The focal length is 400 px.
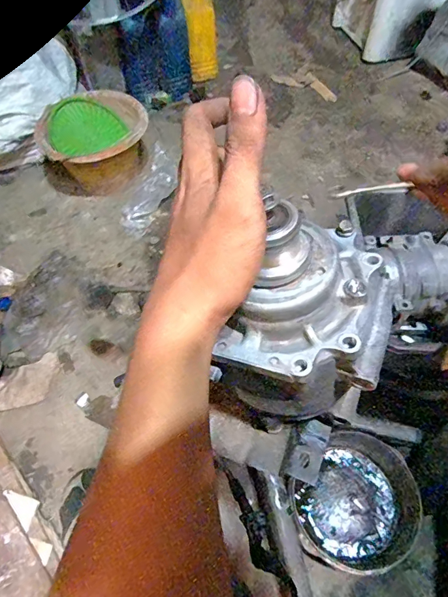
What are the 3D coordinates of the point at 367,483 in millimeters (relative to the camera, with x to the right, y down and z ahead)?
(243, 314, 684)

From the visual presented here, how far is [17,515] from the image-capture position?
0.635m

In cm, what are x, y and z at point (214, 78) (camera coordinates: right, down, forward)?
(-3.1, -72.2, 132.4)

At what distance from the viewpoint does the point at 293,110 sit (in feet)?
4.128

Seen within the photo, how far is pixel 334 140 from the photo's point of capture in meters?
1.135

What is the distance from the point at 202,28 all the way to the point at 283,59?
1.002 ft

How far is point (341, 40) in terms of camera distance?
4.737ft

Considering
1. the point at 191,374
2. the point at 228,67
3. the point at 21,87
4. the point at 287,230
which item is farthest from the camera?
the point at 228,67

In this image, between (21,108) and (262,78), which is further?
(262,78)

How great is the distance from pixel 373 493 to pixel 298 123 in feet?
3.192

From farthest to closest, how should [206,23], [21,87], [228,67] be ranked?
1. [228,67]
2. [206,23]
3. [21,87]

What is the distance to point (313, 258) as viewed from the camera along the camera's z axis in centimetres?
24.2

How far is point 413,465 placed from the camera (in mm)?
628

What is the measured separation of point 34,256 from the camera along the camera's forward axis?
37.43 inches

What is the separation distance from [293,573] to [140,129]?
0.896 metres

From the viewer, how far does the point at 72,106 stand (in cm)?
99.8

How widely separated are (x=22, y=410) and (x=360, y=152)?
1018mm

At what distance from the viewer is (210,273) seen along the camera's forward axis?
0.649ft

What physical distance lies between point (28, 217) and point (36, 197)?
7.2 centimetres

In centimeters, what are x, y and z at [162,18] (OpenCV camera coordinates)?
(-17.6, -79.9, 115.1)

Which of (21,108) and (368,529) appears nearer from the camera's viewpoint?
(368,529)

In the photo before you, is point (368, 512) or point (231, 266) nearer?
point (231, 266)

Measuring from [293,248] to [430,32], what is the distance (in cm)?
143.4
